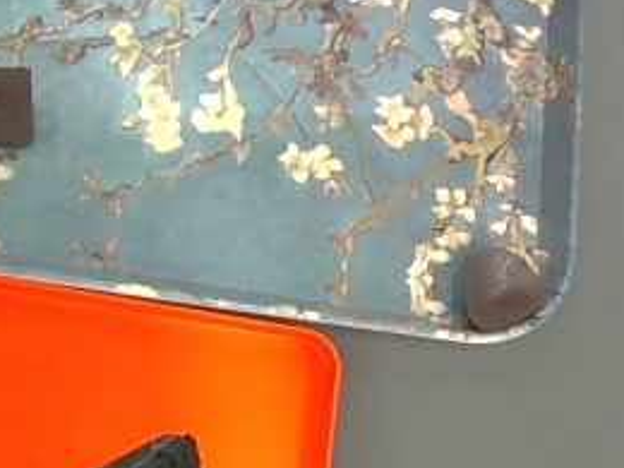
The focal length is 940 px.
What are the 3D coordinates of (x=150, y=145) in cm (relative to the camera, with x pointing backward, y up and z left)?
(-37.3, 3.2, 5.9)

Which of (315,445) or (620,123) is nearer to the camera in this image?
(315,445)

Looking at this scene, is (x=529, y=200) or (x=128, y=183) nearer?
(x=128, y=183)

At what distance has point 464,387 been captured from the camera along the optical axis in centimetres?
36.5

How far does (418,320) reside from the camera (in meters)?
0.369

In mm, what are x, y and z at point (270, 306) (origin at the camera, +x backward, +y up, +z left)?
(-355, -27, 15)

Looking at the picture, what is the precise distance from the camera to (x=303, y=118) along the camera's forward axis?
15.24 inches

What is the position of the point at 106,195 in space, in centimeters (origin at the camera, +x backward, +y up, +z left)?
(-36.4, 1.3, 7.4)

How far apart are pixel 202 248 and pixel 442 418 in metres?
0.112

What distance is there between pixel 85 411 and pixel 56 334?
2.9 cm

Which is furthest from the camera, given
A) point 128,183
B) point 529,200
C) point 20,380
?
point 529,200

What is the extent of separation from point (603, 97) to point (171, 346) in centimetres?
22.2

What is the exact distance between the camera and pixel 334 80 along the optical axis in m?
0.395

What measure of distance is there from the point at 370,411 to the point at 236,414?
0.051 metres

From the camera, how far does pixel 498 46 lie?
0.416 meters

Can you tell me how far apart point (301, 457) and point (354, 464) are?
0.020 meters

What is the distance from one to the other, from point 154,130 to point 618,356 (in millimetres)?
207

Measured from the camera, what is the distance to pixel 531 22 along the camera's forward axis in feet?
1.390

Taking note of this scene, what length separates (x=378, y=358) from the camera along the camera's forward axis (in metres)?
0.363

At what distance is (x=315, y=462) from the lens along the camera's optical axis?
343 millimetres

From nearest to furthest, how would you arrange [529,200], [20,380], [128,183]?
1. [20,380]
2. [128,183]
3. [529,200]

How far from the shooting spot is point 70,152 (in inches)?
14.44
